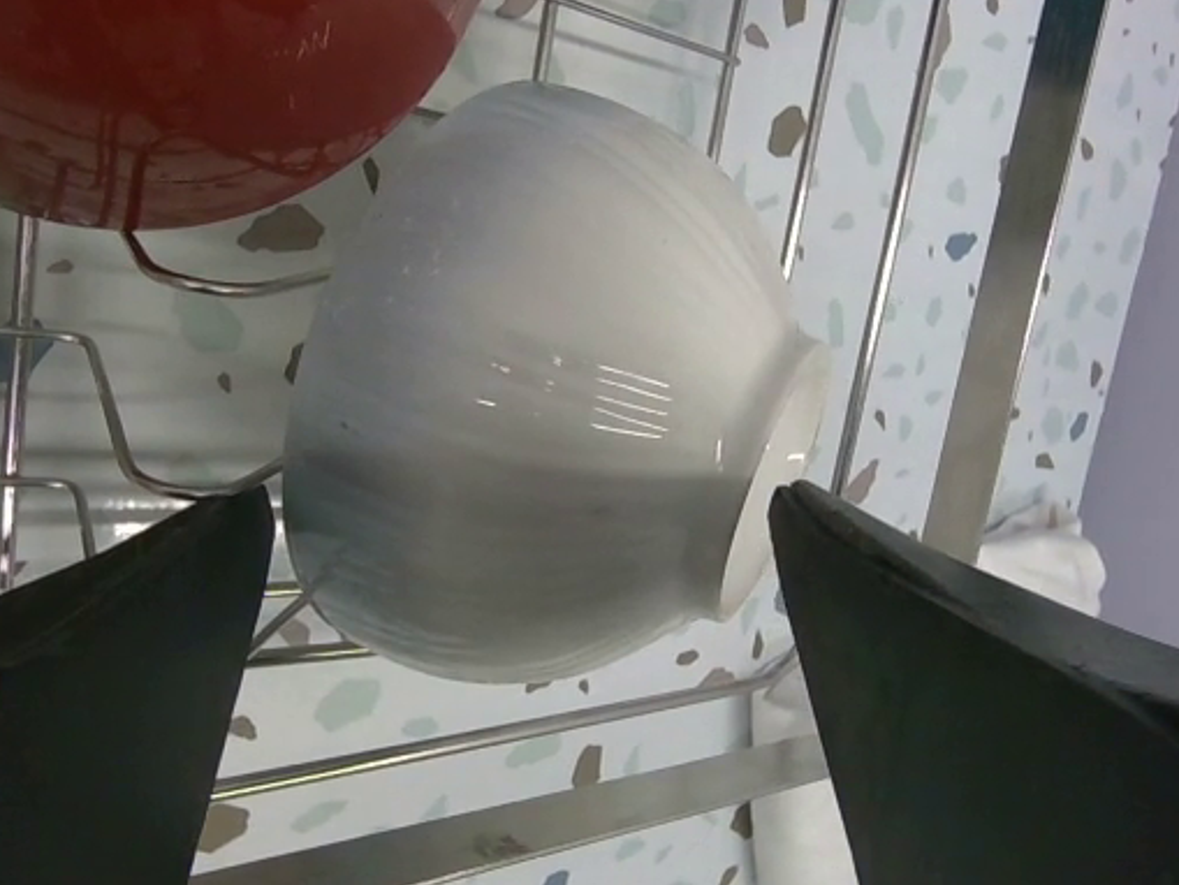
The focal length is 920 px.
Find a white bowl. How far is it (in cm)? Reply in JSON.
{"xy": [561, 381], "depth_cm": 13.3}
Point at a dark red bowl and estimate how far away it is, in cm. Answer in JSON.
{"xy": [128, 22], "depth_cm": 10.3}
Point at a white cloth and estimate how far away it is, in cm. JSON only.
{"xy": [1036, 550], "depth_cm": 39.6}
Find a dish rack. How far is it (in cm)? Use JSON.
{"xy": [355, 872], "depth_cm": 14.5}
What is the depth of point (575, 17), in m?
0.25
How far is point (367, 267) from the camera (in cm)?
14.0
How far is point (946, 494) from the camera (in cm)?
21.1
